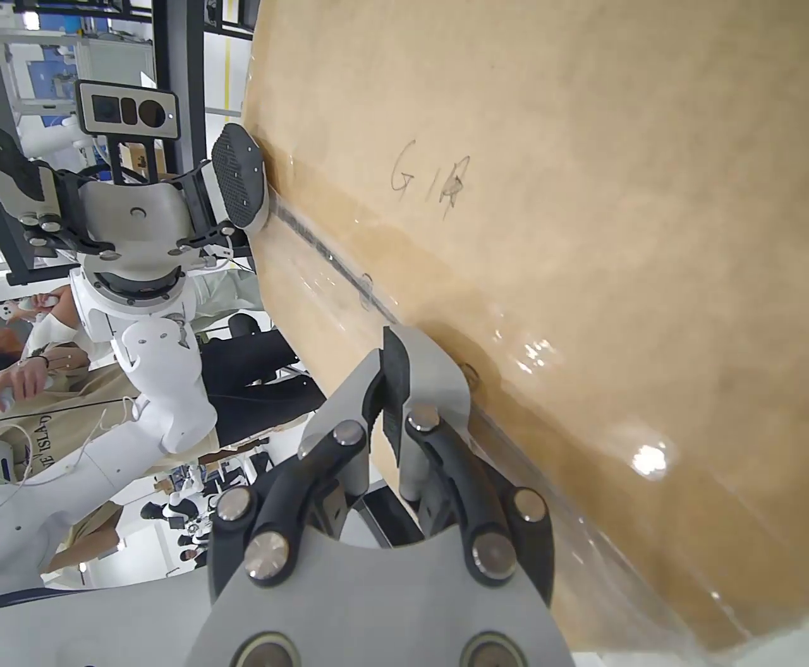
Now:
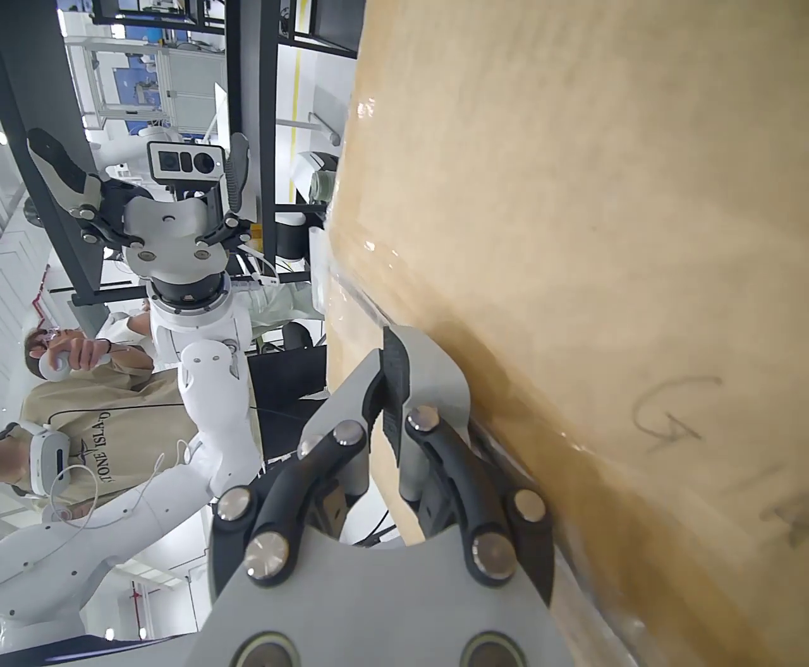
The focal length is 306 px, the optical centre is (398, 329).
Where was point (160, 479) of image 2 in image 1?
[107, 437]
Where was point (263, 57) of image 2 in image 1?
[190, 42]
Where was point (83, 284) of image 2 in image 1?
[15, 264]
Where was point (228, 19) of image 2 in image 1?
[155, 7]
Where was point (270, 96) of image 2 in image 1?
[198, 77]
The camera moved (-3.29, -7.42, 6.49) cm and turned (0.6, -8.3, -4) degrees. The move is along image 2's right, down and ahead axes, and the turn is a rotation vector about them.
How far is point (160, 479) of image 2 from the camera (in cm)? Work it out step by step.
In image 1: (107, 437)
Lens distortion: too large to triangulate
Estimated depth ≈ 42.7 cm
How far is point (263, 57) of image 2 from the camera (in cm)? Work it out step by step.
In image 1: (190, 42)
Lens distortion: too large to triangulate
Estimated depth ≈ 41.0 cm
